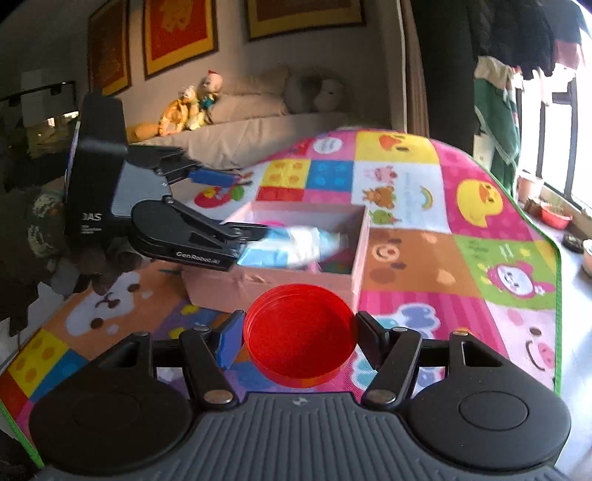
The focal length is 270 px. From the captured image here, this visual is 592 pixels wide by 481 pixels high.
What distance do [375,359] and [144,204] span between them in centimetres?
17.8

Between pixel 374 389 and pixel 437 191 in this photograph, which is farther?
pixel 437 191

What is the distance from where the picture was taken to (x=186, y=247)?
0.186m

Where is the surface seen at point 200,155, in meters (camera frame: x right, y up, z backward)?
(-0.568, 0.539, -1.443)

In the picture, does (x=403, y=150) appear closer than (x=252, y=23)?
Yes

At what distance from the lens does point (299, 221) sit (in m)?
0.420

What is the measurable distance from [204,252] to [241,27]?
1709 mm

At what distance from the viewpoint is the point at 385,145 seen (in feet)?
1.988

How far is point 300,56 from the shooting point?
48.73 inches

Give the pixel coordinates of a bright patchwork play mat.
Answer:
(477, 207)

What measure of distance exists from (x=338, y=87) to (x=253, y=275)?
1.286 meters

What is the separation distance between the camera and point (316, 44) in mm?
1182

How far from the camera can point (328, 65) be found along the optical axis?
1.220 meters

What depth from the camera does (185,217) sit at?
0.662 feet

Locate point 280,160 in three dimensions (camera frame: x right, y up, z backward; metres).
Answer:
(-0.046, 0.211, -0.628)

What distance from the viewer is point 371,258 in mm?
389

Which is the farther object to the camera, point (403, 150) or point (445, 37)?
point (445, 37)

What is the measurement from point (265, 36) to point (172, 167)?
1513mm

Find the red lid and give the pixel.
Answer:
(300, 335)

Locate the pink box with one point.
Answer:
(361, 237)
